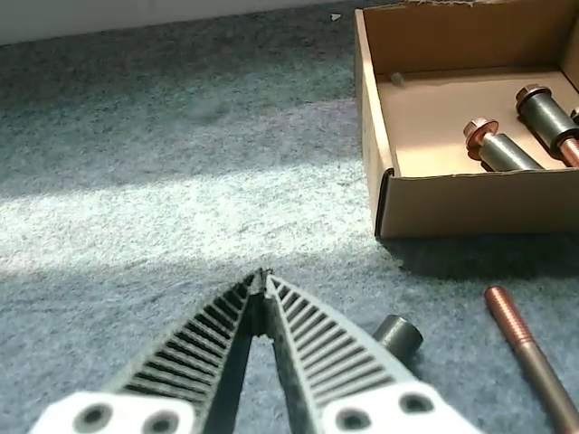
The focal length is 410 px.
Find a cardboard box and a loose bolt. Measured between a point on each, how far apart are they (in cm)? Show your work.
Cardboard box: at (470, 204), depth ~ 19.3 cm
Loose bolt: at (528, 348), depth ~ 16.8 cm
Offset across the image ~ 6.1 cm
Depth offset = 19.3 - 16.8 = 2.5 cm
Distance = sqrt(offset across the image**2 + depth offset**2) = sqrt(6.1**2 + 2.5**2) = 6.6 cm
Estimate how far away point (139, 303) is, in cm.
21.0
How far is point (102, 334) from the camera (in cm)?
20.1
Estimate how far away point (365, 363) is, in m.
0.089
